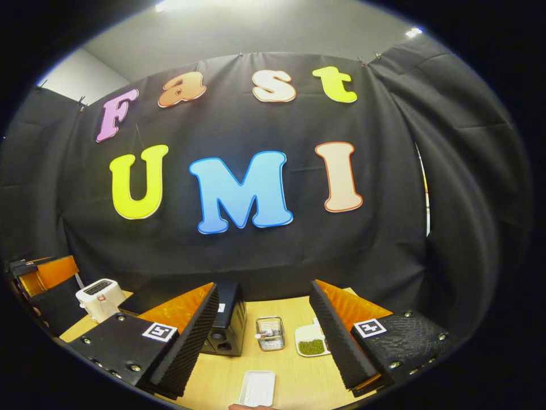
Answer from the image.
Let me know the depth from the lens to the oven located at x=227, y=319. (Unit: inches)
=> 13.3 inches
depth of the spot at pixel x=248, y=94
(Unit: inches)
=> 25.3 inches
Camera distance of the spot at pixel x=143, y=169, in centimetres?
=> 57.3 centimetres
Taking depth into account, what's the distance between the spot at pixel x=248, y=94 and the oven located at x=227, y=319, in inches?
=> 35.1 inches
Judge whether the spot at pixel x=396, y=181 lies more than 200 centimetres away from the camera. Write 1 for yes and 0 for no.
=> 0
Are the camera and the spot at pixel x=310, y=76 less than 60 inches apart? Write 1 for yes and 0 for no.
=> 1
